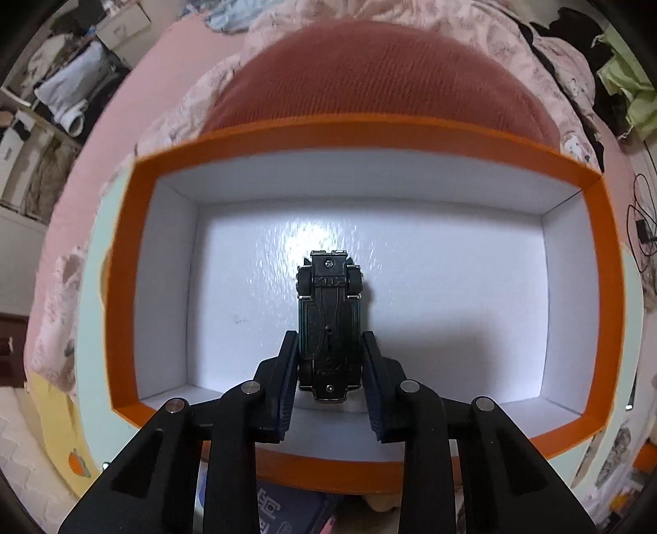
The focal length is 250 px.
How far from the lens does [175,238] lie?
134 millimetres

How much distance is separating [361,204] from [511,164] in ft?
0.287

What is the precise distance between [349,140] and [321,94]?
3.01 inches

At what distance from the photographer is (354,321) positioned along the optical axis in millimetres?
118

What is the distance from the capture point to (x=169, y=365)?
0.416 ft

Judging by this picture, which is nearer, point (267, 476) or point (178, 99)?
point (267, 476)

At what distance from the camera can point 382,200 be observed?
0.139 meters

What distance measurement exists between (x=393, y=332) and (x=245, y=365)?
0.284 ft

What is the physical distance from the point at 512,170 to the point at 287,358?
0.455ft

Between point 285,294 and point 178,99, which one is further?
point 178,99

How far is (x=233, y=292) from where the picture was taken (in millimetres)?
145

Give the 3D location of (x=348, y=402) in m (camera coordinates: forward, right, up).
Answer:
(0.126, 0.012, -0.070)

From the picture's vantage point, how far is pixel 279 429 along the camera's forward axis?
61 millimetres

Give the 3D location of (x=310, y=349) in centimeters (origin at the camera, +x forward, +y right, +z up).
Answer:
(11.5, -0.8, -3.5)

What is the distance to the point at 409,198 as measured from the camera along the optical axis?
0.136 metres

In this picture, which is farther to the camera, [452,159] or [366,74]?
[366,74]

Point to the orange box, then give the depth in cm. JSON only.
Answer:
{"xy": [122, 287], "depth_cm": 9.4}

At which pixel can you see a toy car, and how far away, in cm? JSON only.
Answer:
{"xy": [329, 324], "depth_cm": 11.7}

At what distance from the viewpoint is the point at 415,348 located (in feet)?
0.414
